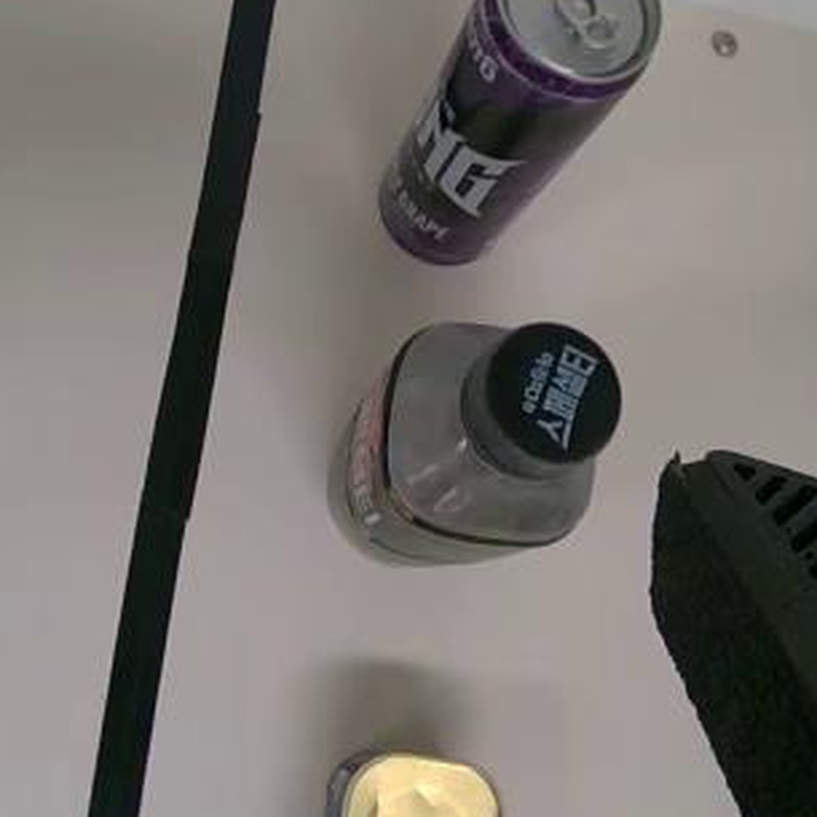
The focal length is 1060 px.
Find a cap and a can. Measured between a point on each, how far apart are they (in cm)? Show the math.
Cap: pixel (545, 392), depth ≈ 27.3 cm
Can: pixel (563, 25), depth ≈ 31.8 cm
Offset across the image ≈ 11.3 cm
Depth offset = 31.8 - 27.3 = 4.5 cm
Straight-line distance = √(offset across the image² + depth offset²) = √(11.3² + 4.5²) = 12.2 cm
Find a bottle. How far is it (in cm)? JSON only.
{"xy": [472, 440], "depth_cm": 27.9}
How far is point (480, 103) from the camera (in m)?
0.342
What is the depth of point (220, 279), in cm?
43.4
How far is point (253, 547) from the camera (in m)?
0.412
